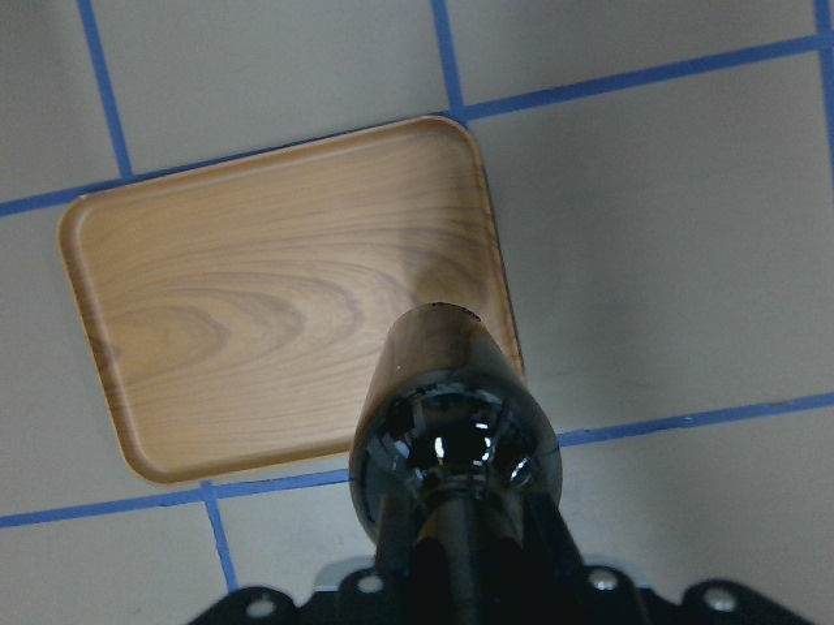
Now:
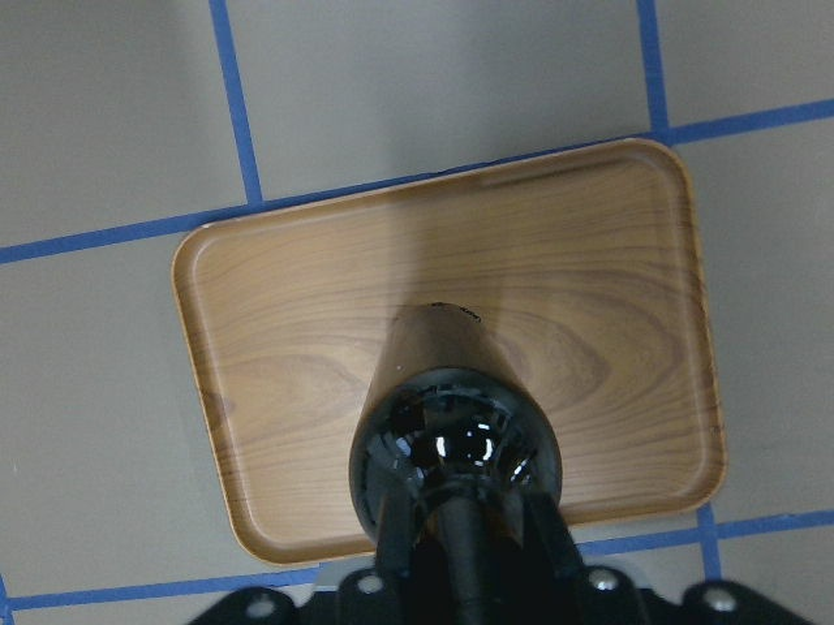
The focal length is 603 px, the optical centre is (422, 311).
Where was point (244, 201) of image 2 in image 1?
[117, 175]
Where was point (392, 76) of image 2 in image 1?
[236, 67]
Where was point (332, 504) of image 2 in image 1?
[207, 432]
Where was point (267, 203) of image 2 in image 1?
[137, 176]
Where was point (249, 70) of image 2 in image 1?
[117, 65]
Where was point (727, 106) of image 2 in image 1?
[511, 88]
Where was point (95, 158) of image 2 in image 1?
out of view
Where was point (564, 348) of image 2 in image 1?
[390, 293]
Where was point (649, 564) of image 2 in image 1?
hidden
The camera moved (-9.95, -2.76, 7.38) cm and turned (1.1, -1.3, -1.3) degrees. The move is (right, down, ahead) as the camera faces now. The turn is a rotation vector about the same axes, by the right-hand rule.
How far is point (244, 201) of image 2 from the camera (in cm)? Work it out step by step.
Same point in image 1: (117, 175)
Lens distortion: small
Corrected for the turn = (117, 175) rotated by (-1.1, 1.3, 1.3) degrees = (138, 182)
Shift in x = 138 - 244 = -106 px
Pixels from centre = 138 - 422 = -284 px
Depth = (focal length * move right - pixels from centre * move ahead) / shift = (603 * (-9.95) - (-284) * 7.38) / (-106) = (-5999.85 - (-2095.92)) / (-106) = -3903.93 / (-106) = 36.8 cm
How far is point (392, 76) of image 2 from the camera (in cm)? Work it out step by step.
Same point in image 1: (236, 67)
Lens distortion: small
Corrected for the turn = (236, 67) rotated by (-1.1, 1.3, 1.3) degrees = (258, 78)
Shift in x = 258 - 392 = -134 px
Pixels from centre = 258 - 422 = -164 px
Depth = (focal length * move right - pixels from centre * move ahead) / shift = (603 * (-9.95) - (-164) * 7.38) / (-134) = (-5999.85 - (-1210.32)) / (-134) = -4789.53 / (-134) = 35.7 cm
